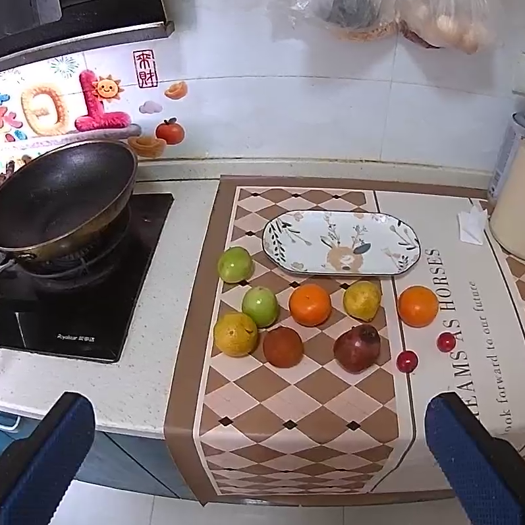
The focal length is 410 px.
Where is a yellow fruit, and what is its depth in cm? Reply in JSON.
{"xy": [234, 330], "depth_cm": 54.1}
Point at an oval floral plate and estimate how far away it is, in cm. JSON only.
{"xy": [304, 241], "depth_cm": 71.5}
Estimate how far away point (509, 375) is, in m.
0.520
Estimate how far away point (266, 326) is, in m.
0.602
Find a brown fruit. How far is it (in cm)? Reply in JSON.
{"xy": [282, 345], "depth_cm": 53.6}
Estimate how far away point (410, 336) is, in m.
0.580
